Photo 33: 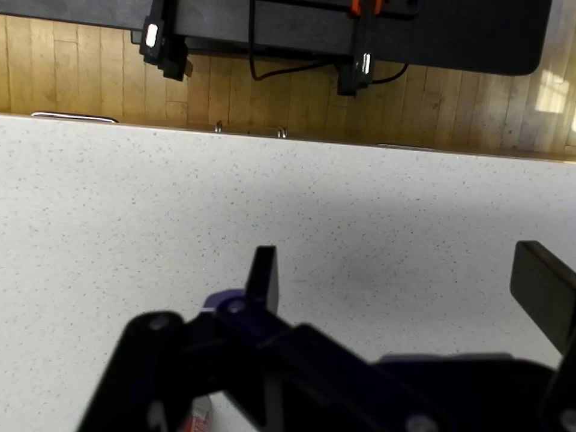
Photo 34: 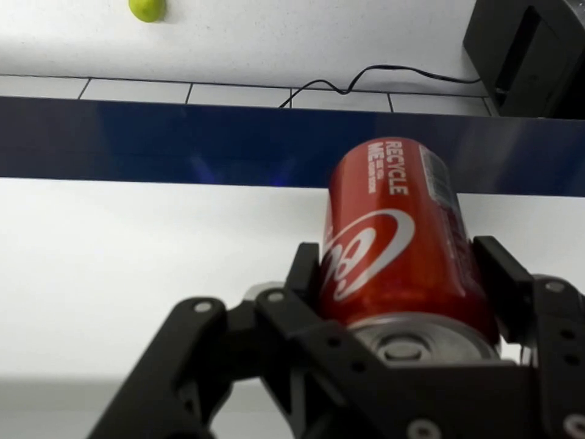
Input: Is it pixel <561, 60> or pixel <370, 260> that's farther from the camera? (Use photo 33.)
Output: pixel <561, 60>
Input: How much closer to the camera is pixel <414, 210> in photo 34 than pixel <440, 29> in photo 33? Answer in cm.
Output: 30 cm
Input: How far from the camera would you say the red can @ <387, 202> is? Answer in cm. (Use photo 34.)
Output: ~15 cm
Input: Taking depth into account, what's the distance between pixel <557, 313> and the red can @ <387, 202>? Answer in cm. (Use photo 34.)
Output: ~6 cm
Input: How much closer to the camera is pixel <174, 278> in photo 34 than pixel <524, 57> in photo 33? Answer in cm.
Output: 18 cm
